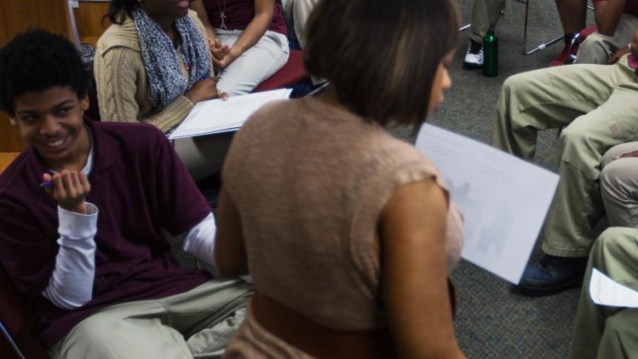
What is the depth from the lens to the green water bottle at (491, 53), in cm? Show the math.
Edges: (490, 29), (490, 77)
Real size across the view ~ 20.4 cm
Apparent size = 77 - 29 = 48 px
Focal length ~ 1090 px
Distance = focal length * real size / apparent size = 1090 * 20.4 / 48 = 463.2 cm
